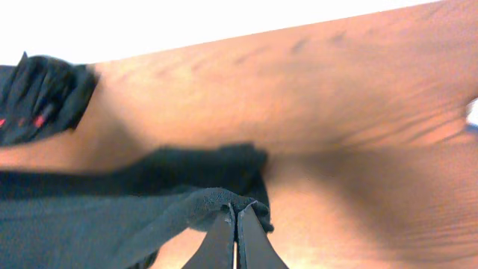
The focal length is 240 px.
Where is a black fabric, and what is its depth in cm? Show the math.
Pixel: (47, 86)
Edge pixels: (48, 57), (48, 136)
Apparent size = 136 - 57 = 79 px
Actual size ~ 19.4 cm
Distance = focal length * actual size / apparent size = 240 * 19.4 / 79 = 58.9 cm
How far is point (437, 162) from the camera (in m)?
0.37
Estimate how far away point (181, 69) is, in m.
0.60
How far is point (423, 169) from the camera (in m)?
0.36
